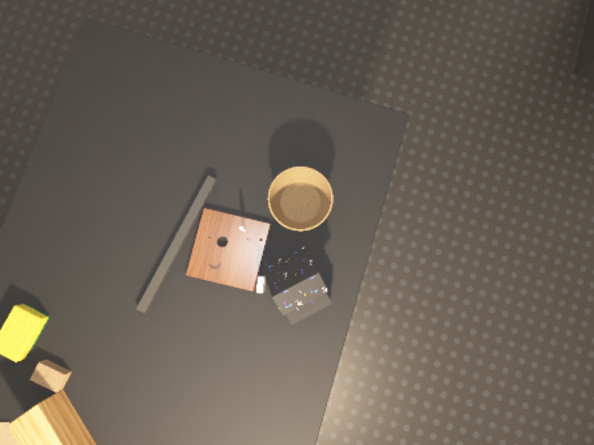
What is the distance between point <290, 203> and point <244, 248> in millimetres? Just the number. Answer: 126
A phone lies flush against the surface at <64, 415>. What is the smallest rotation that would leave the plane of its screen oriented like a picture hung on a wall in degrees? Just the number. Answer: 0
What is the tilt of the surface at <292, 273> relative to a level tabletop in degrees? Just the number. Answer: 54
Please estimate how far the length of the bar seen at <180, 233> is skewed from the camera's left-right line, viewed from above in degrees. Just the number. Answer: 63
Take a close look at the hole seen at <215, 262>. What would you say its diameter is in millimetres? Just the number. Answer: 25
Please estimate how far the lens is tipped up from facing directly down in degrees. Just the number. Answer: 4
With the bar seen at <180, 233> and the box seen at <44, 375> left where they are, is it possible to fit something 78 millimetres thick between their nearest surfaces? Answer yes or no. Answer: yes
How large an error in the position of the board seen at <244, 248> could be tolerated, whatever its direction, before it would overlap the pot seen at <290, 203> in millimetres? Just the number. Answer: 27
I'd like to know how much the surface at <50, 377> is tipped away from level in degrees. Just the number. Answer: 1
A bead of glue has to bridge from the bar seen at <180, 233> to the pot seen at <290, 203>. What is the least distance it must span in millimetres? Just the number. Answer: 120
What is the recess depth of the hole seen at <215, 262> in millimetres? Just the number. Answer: 5
